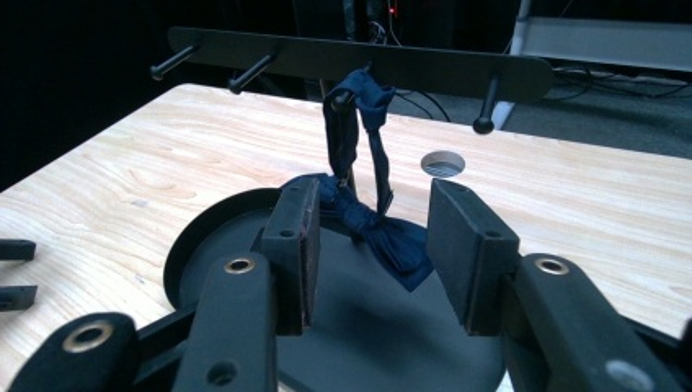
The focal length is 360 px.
At what distance from the camera does the point at (211, 62) appear? Answer: ~0.251 meters
How far is the point at (129, 97) from where the picture was taken? Answer: ~1.157 meters
Find the depth of the point at (441, 242). Answer: ~0.095 meters
How long would a straight line from the point at (441, 242) to the point at (129, 97) be? Answer: ~1.333 meters
